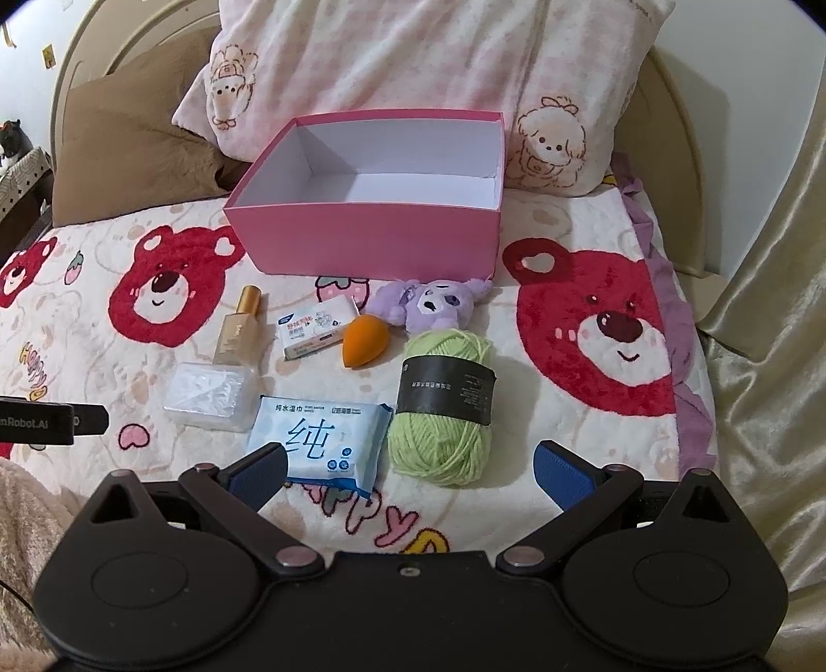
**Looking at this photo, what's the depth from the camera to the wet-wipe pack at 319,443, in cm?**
about 30.4 cm

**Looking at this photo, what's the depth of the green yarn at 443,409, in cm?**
about 25.9 cm

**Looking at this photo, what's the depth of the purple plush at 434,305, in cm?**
about 34.3 cm

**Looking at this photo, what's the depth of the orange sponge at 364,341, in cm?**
about 34.4 cm

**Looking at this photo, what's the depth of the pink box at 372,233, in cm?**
about 33.8 cm

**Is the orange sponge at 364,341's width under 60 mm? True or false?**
true

